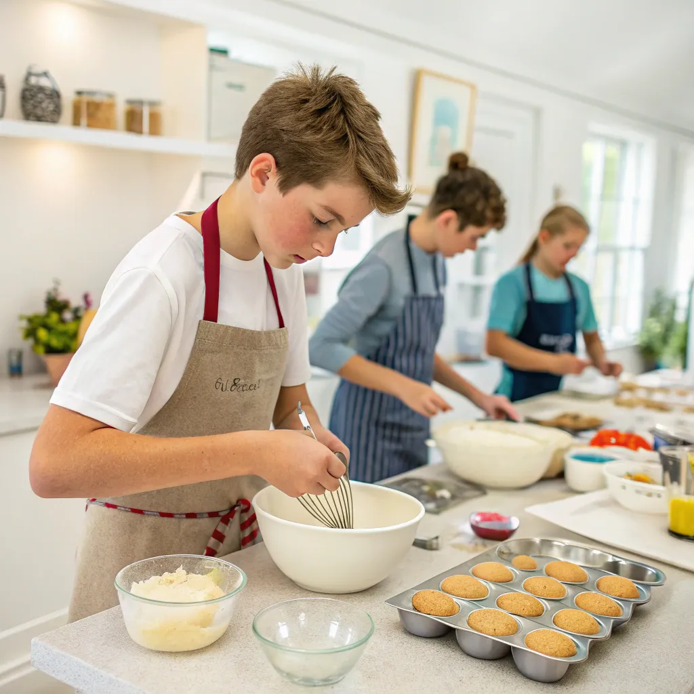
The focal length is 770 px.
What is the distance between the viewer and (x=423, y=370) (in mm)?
2621

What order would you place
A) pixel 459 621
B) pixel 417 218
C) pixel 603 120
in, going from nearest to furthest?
pixel 459 621, pixel 417 218, pixel 603 120

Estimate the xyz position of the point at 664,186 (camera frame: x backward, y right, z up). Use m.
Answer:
(-7.02, 2.88, 1.45)

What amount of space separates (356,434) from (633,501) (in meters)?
1.08

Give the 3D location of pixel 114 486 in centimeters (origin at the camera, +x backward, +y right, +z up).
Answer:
(-110, -33, -20)

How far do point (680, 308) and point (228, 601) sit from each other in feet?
22.8

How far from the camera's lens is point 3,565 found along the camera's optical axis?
2279mm

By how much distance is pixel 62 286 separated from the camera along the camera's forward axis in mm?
2885

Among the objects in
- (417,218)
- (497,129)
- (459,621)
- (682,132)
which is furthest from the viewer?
(682,132)

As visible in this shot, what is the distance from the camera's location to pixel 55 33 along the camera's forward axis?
8.95ft

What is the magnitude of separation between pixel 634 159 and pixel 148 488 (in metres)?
6.52

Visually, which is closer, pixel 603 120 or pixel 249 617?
pixel 249 617

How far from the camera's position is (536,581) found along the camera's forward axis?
122cm

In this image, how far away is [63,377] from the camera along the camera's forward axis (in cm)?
112

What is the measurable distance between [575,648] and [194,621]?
50 centimetres

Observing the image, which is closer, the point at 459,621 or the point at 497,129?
the point at 459,621

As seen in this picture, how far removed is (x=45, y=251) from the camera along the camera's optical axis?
2811 millimetres

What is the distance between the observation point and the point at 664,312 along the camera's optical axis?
6832mm

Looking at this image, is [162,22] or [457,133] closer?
[162,22]

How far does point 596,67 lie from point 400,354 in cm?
375

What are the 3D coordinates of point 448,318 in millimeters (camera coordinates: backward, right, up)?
(-4789, 632, 178)

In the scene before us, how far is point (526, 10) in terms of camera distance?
14.1 feet

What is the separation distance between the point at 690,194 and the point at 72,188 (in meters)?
6.18
